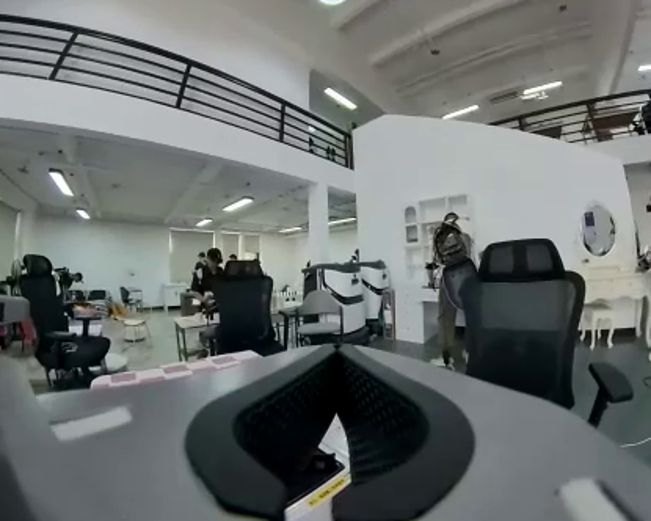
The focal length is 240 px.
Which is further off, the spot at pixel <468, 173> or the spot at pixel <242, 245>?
The spot at pixel <242, 245>.
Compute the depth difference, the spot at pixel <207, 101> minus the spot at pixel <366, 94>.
Roughly -8 feet.
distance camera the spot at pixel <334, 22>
Roughly 13 feet.
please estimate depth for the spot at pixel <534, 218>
Roughly 8 feet.
